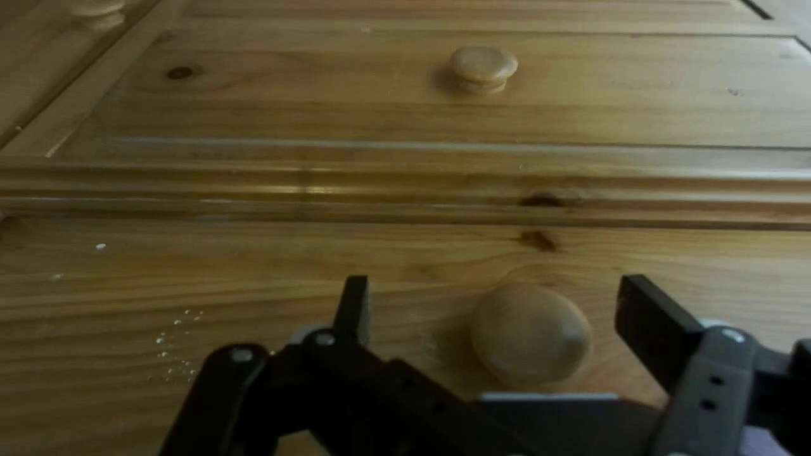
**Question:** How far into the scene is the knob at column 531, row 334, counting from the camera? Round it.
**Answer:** 18cm

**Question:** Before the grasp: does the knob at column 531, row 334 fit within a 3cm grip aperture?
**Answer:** No

